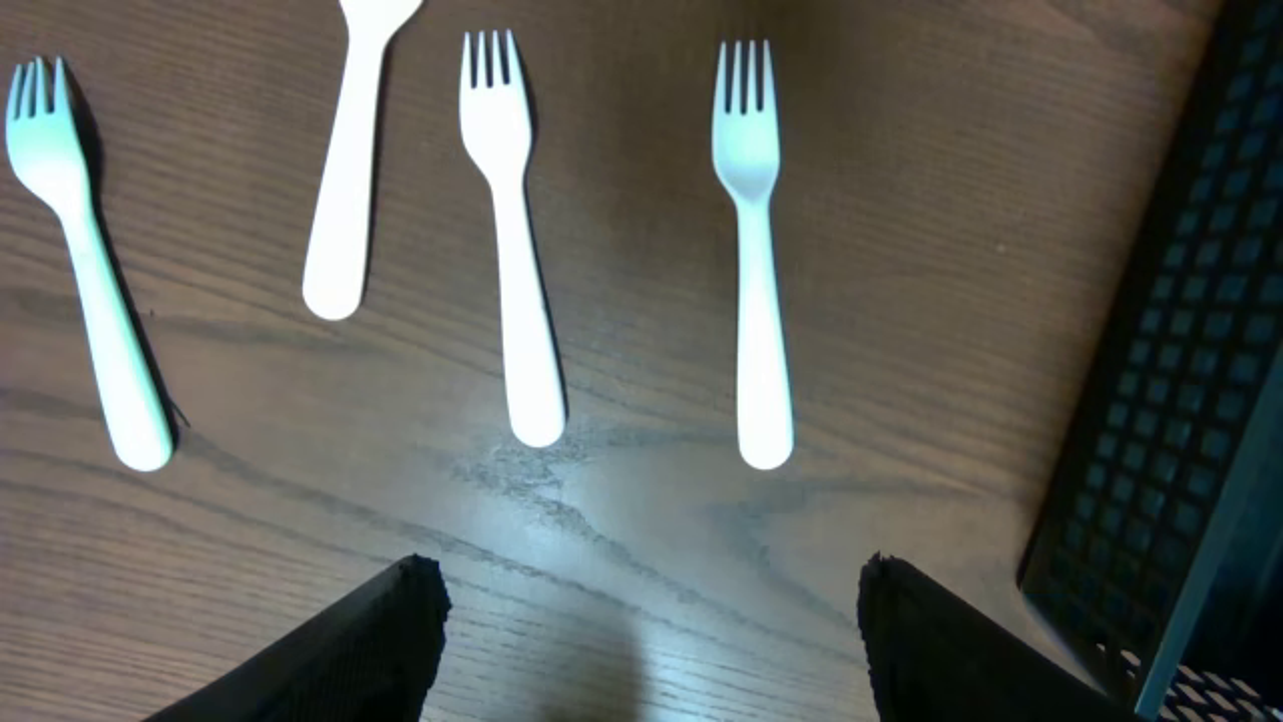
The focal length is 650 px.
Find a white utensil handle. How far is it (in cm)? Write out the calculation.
Location: (764, 404)
Endpoints: (765, 209), (765, 468)
Size in the image = 468 - 209 = 259 px
Actual size ≈ 10.3 cm
Distance = focal length * actual size / size in the image = 650 * 10.3 / 259 = 25.8 cm
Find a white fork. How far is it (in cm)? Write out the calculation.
Location: (746, 123)
Endpoints: (741, 42), (761, 467)
Size in the image = sqrt((761 - 741)^2 + (467 - 42)^2) = 425 px
Actual size ≈ 16.5 cm
Distance = focal length * actual size / size in the image = 650 * 16.5 / 425 = 25.2 cm
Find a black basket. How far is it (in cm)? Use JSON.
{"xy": [1151, 574], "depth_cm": 20.5}
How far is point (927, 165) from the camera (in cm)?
25.2
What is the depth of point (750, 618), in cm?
27.7
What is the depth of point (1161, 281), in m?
0.235
